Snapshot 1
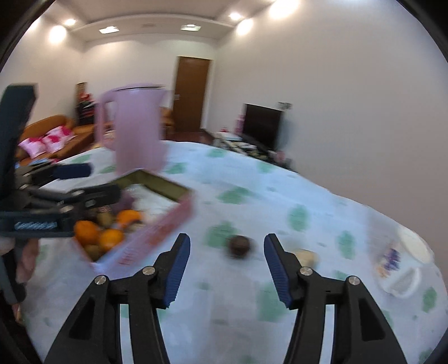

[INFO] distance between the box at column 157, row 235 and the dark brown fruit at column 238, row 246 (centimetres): 11.0
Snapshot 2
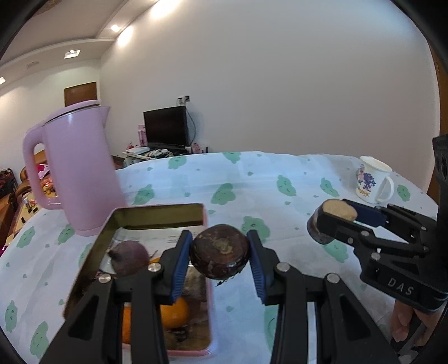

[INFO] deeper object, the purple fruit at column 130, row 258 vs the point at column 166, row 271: purple fruit at column 130, row 258
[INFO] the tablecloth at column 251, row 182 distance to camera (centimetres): 38.1
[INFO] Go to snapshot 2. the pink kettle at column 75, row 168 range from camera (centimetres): 20.4
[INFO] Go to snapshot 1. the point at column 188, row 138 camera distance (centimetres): 361.2
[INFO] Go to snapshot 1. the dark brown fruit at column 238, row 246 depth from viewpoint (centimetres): 22.4
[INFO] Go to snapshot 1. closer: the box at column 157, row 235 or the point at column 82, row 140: box at column 157, row 235
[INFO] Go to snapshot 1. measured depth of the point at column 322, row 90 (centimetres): 115.2
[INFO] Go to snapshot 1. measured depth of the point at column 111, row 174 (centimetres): 38.2
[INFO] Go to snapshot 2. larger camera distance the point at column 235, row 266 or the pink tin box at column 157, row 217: pink tin box at column 157, row 217
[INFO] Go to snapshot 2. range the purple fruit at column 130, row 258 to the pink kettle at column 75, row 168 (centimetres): 18.3
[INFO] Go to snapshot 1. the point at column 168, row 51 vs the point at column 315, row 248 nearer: point at column 315, row 248
